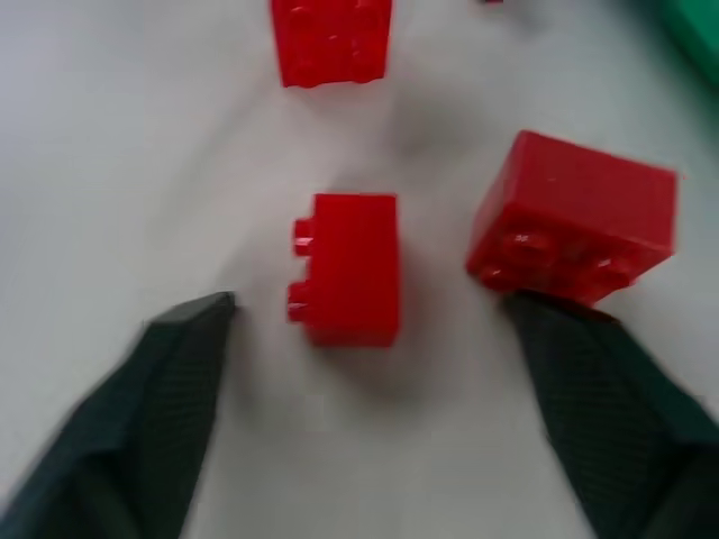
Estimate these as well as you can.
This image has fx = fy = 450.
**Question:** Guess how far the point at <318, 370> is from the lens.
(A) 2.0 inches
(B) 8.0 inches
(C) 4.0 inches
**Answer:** (C)

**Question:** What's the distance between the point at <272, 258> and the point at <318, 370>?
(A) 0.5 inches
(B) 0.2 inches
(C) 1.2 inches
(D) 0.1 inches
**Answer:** (C)

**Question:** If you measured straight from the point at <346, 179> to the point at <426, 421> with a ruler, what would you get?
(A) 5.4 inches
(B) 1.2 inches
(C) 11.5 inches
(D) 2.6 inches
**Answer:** (D)

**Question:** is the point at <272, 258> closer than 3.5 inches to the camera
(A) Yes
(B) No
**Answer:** (B)

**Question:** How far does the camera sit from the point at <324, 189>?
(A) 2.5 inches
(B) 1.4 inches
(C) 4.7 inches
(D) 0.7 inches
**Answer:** (C)

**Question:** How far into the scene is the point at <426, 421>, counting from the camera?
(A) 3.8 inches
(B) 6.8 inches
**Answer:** (A)

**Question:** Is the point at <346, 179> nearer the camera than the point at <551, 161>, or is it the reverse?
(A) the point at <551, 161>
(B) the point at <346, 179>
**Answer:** (A)

